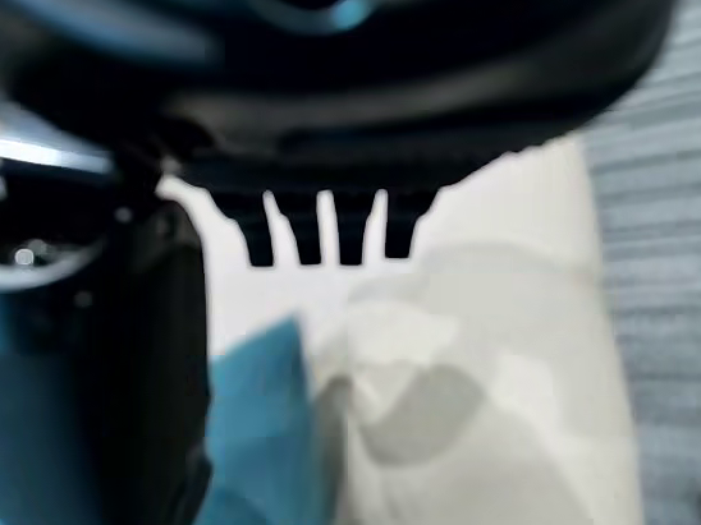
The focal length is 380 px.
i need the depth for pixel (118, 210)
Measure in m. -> around 0.060 meters
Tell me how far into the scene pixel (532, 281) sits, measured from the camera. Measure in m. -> around 0.235 meters
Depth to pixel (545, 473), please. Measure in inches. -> around 7.1 inches
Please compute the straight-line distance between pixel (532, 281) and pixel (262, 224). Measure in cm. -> around 18.3 centimeters
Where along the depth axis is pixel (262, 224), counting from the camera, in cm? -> around 11.5 centimeters
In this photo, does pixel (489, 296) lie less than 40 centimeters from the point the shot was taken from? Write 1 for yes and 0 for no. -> 1
